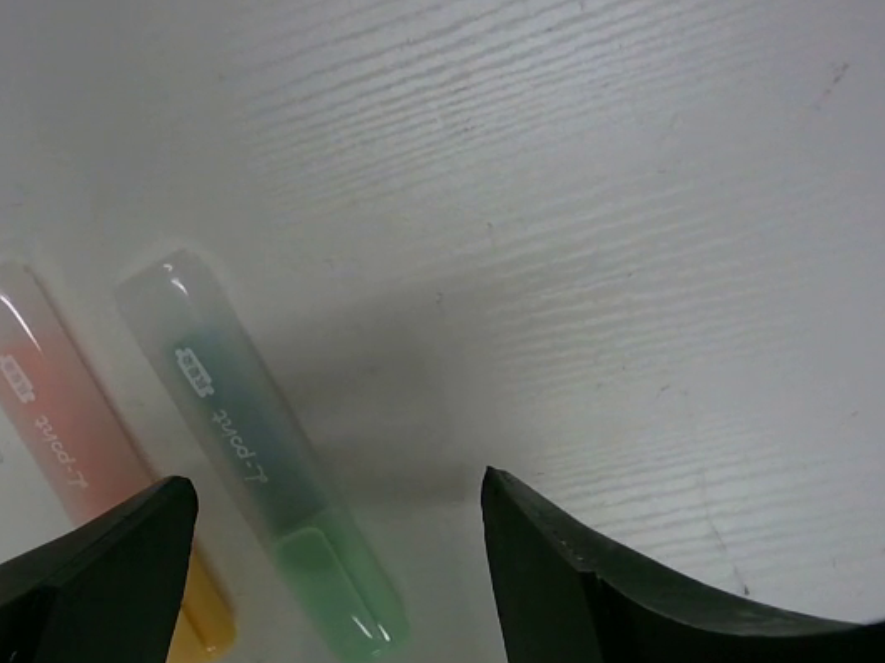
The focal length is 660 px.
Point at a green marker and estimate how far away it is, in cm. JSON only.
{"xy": [177, 313], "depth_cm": 15.6}
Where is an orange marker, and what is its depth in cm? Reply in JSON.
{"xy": [2, 314], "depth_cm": 15.8}
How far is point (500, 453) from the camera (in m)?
0.17
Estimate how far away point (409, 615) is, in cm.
18.3
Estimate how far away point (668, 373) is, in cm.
16.1
